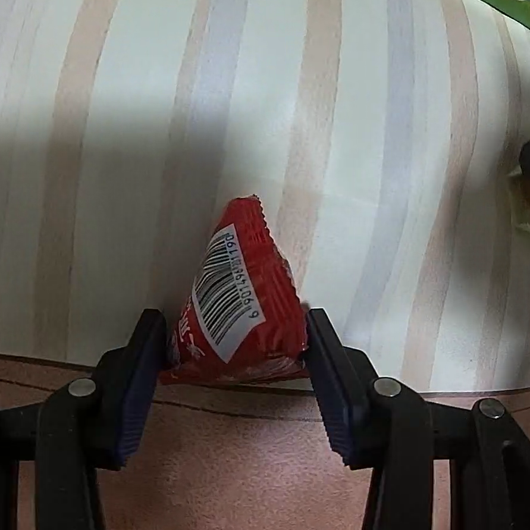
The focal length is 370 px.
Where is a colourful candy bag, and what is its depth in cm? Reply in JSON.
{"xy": [240, 329], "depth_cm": 8.7}
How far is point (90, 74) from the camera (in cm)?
10.1
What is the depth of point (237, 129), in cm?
10.6
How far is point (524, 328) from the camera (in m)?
0.113
